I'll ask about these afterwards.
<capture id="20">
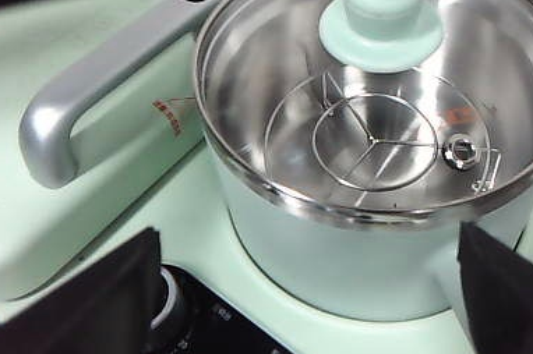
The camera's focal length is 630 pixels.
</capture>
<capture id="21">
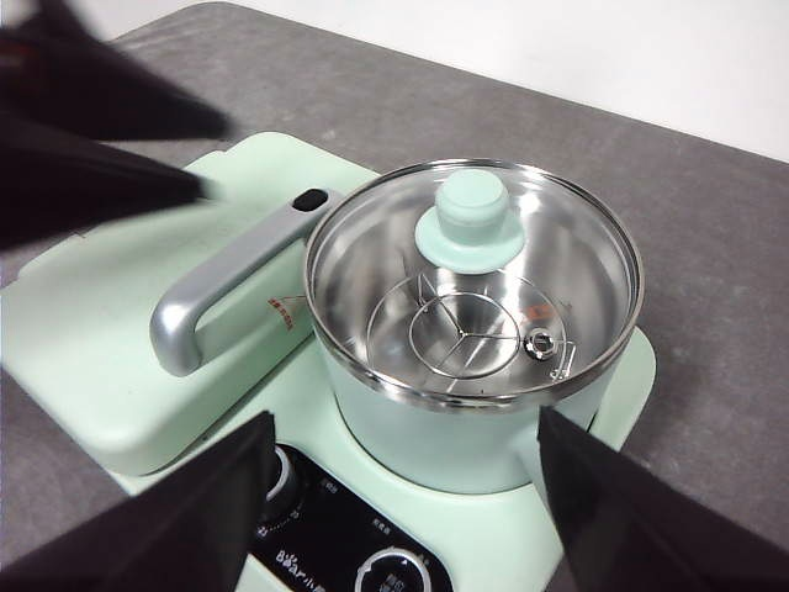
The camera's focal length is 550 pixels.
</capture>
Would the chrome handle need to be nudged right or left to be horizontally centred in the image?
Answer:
Right
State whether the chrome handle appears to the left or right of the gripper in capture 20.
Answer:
Left
